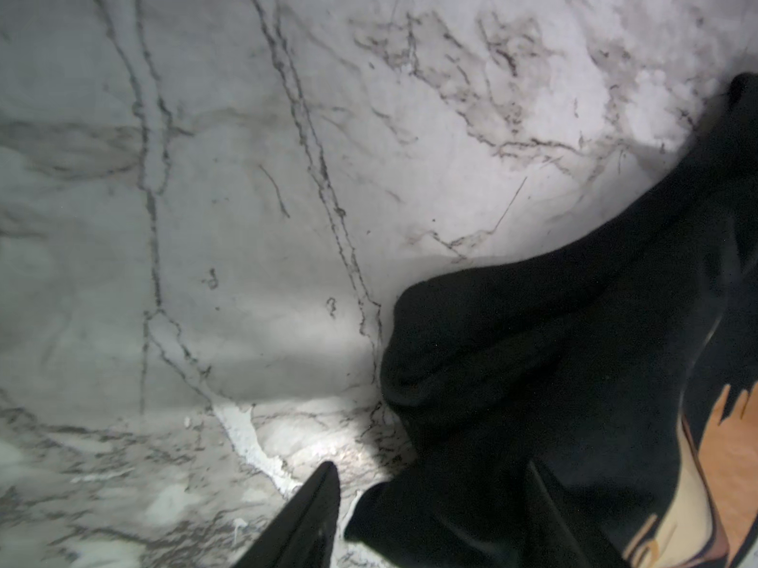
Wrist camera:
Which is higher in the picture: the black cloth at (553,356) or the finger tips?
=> In the picture, the black cloth at (553,356) appears higher than the finger tips.
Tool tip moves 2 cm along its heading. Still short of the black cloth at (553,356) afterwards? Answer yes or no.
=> yes
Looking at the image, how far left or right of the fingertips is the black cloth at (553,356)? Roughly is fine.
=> The left/right gap between the gripper fingers and the black cloth at (553,356) measures 5 cm to the right.
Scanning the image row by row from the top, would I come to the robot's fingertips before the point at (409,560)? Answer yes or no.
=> Yes.
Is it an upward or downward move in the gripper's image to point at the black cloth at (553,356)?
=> To point straight at the black cloth at (553,356), the robot's hand shifts in its camera picture up.
